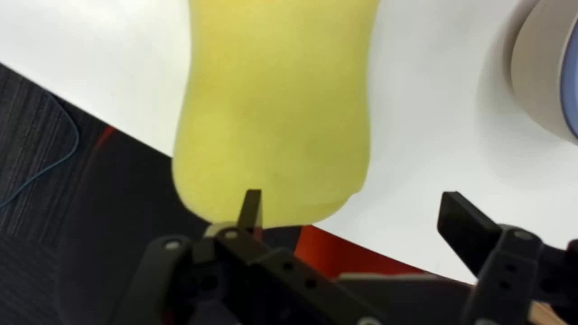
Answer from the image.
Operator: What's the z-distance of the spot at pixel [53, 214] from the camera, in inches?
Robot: Roughly 39 in from the viewpoint.
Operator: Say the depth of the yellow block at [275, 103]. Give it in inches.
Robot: The yellow block at [275, 103] sits about 7 in away.
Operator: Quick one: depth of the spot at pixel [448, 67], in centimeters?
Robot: Roughly 29 cm from the viewpoint.
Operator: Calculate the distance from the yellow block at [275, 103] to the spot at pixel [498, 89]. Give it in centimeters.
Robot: Roughly 24 cm in a straight line.
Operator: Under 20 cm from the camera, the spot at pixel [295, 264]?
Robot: Yep.
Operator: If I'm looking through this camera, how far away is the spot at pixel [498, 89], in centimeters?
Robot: It's roughly 31 cm from the lens.
